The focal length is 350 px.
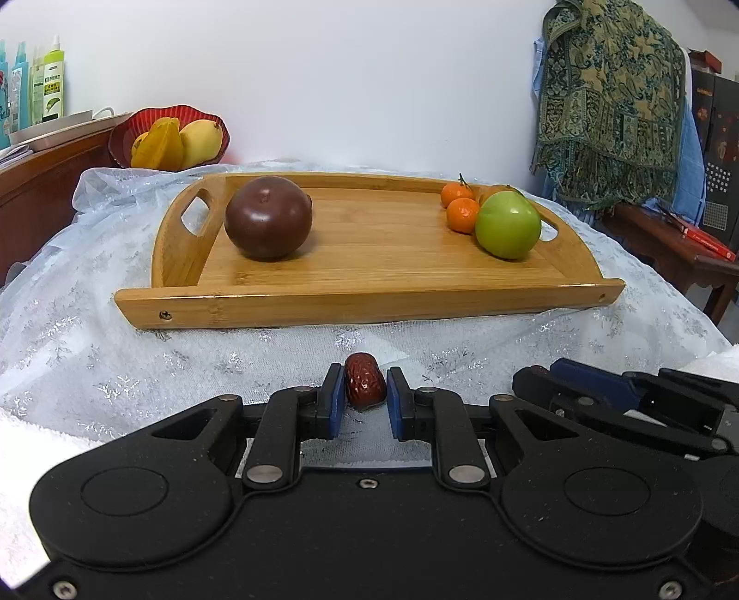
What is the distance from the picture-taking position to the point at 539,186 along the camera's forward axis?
81.8 cm

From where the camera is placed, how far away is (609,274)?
322mm

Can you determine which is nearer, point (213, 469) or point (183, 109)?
point (213, 469)

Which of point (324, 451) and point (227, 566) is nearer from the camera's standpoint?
point (227, 566)

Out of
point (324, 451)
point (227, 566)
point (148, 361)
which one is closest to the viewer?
point (227, 566)

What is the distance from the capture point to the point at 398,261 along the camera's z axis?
0.861ft

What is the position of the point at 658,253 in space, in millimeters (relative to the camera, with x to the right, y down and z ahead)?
(615, -78, 531)

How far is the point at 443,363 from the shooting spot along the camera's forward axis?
18.9cm

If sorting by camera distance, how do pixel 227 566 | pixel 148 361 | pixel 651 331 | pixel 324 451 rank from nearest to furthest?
pixel 227 566, pixel 324 451, pixel 148 361, pixel 651 331

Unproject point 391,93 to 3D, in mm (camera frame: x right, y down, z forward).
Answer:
(50, -417, 646)

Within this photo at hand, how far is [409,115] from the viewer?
677 millimetres

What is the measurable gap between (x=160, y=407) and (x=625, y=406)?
0.226 meters

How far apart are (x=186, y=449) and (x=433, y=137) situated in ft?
2.549

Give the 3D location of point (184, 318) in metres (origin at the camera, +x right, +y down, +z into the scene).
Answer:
(-0.104, 0.016, 0.176)

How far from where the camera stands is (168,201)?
0.347m

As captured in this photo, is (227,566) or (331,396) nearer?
(227,566)

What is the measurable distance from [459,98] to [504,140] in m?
0.159

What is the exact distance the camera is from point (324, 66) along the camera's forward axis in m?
0.589

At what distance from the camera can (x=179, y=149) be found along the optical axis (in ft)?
1.403

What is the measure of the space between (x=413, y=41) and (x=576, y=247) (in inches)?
22.86

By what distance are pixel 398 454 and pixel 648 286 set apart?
39.0cm

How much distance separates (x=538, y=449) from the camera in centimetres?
6.3

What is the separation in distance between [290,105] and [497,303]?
610 millimetres
